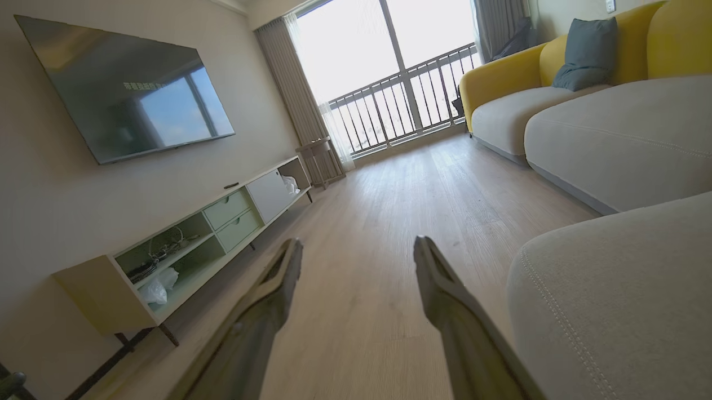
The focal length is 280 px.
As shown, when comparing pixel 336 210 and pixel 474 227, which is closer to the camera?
pixel 474 227

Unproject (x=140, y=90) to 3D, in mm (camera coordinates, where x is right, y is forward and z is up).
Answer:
(-1336, 1690, 679)

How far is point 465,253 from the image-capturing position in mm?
1109

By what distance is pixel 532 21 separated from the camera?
272.7 centimetres

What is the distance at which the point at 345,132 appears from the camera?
3.863 metres

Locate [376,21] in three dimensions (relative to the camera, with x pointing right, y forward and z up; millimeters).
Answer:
(247, 3384, 2181)

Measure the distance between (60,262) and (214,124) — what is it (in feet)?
4.496

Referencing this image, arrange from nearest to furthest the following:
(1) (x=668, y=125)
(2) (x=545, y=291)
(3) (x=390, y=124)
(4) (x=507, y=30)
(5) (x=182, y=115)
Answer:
1. (2) (x=545, y=291)
2. (1) (x=668, y=125)
3. (5) (x=182, y=115)
4. (4) (x=507, y=30)
5. (3) (x=390, y=124)

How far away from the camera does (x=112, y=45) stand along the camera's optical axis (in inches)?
62.94

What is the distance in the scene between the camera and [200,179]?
2017 millimetres

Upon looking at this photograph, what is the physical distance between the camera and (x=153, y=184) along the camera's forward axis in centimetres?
167.6

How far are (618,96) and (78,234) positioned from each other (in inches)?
93.29

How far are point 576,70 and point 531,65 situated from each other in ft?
2.777

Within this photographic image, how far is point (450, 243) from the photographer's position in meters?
1.218

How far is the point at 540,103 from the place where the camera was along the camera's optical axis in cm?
150.0

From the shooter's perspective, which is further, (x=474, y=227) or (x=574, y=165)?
(x=474, y=227)

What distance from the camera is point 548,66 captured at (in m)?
2.088

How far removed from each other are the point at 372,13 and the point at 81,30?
2.896 metres

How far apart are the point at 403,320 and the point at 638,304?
2.272 ft

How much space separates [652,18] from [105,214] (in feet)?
9.020

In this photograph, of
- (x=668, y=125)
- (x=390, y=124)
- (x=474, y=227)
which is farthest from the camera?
(x=390, y=124)

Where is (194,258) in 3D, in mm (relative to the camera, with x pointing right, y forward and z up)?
(-969, 1666, -353)

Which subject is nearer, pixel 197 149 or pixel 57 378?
pixel 57 378
